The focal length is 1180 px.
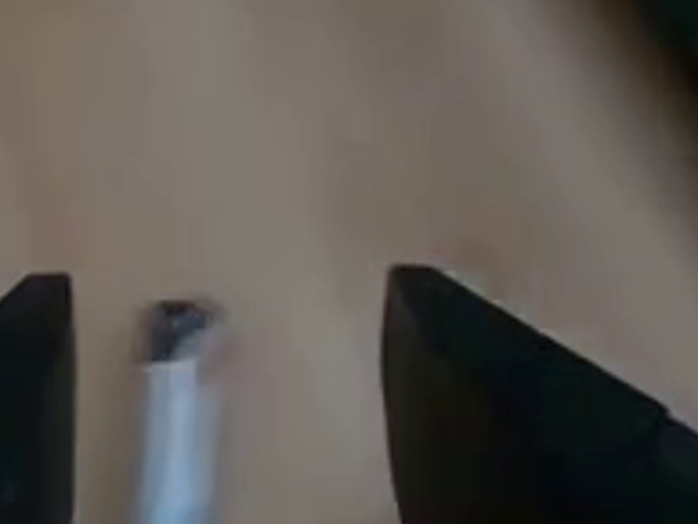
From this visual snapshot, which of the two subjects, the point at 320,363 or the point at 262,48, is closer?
the point at 320,363

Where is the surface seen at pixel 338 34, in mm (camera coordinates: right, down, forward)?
(-3, -53, 277)

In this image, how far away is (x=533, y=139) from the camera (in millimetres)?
277

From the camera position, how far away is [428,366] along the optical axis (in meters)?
0.092

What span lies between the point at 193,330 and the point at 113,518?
0.122 feet

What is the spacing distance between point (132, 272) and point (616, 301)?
10.1cm

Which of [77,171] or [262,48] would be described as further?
[262,48]

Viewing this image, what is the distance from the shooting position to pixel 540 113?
280 millimetres

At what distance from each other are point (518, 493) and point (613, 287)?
19.1 cm

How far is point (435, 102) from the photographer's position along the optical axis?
27.5 centimetres

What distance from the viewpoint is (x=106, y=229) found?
0.242m

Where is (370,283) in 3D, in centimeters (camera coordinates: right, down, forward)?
(0.3, 0.4, 25.2)

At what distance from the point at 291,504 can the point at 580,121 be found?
4.44 inches

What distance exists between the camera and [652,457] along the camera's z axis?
76 millimetres

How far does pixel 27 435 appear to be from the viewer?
0.247 ft

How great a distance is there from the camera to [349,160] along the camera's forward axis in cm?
26.3

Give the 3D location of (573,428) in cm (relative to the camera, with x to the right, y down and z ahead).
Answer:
(1.3, 1.0, 7.9)

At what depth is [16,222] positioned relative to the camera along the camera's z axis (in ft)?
0.777

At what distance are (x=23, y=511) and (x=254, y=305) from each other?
0.548 ft

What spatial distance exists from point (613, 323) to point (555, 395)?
18.2 cm
